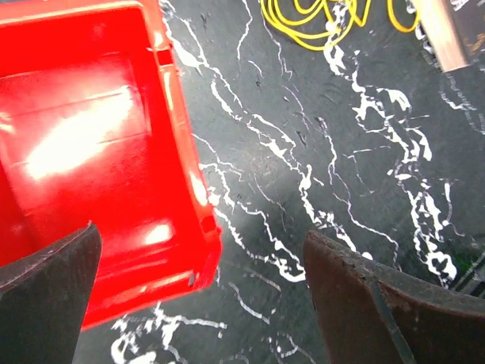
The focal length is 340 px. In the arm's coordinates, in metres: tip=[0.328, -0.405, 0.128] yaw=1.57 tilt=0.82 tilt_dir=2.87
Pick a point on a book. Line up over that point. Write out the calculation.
Book: pixel (463, 23)
Where the gripper would land: (159, 204)
Offset right in the image: about 0.259 m
Offset up in the image: about 0.150 m
Image right, in the arm's axes = (cos(yaw), sin(yaw)) = (cos(1.57), sin(1.57)) = (0.001, 1.000)
Image up, in the arm's axes = (-sin(yaw), cos(yaw)) = (-1.000, 0.001)
Move = offset right * image right + offset up * image up = 0.259 * (0.001, 1.000) + 0.150 * (-1.000, 0.001) = (-0.150, 0.259) m
New position = tip + move = (0.328, -0.405) + (-0.150, 0.259) = (0.178, -0.146) m
Distance to move = sqrt((-0.150)^2 + 0.259^2) = 0.299 m
Lined up already (within 0.02 m)? 0.299 >= 0.02, so no
